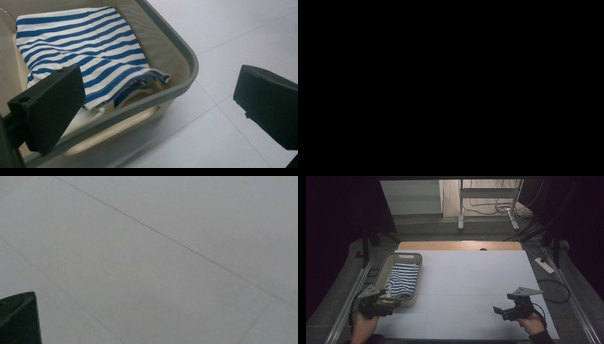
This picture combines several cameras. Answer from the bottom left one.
- Find the depth of the surface at (211, 286). In centimetres, please. Return JSON.
- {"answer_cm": 22.3}
- What's the range from the camera to the surface at (206, 279) (centimetres)? Return JSON.
- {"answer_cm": 22.7}
- Do you think the surface at (10, 205) or the surface at (110, 276) is closer to the camera? Return JSON.
- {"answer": "surface at (110, 276)"}
